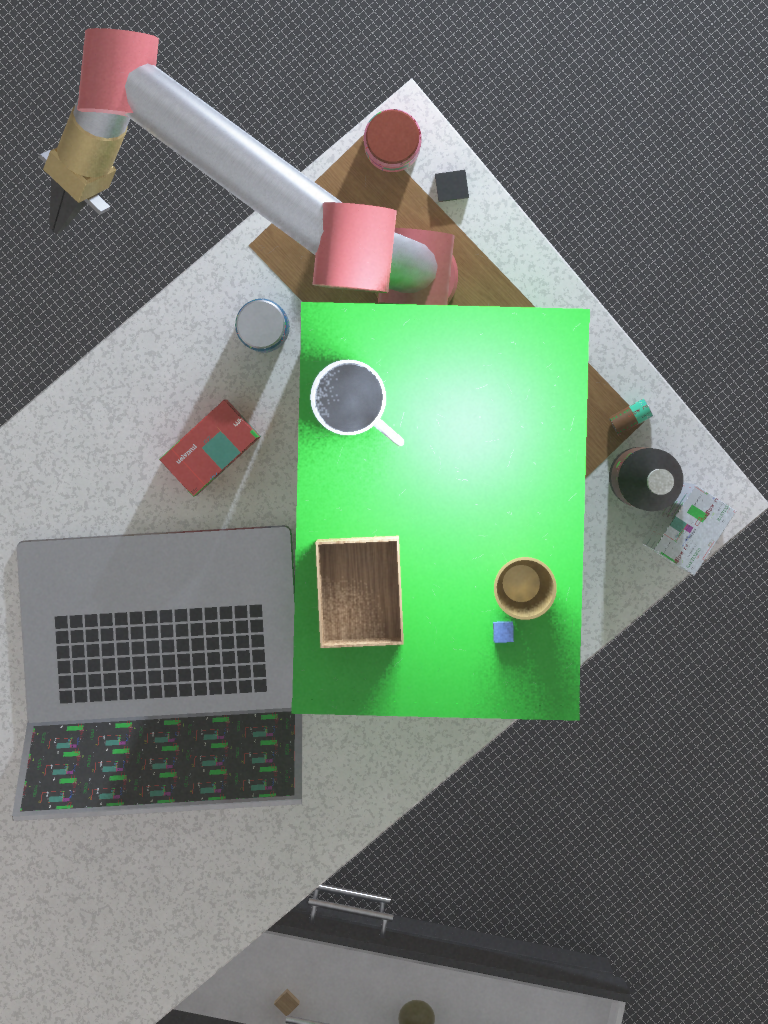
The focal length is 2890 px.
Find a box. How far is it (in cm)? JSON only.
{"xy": [210, 447], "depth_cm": 359.6}
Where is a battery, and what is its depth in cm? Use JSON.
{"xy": [630, 416], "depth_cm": 364.0}
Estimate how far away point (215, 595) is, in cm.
366.3
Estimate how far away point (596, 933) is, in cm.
449.7
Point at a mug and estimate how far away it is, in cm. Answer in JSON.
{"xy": [350, 399], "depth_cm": 312.2}
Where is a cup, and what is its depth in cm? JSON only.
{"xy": [525, 588], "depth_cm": 312.8}
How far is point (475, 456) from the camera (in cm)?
312.8
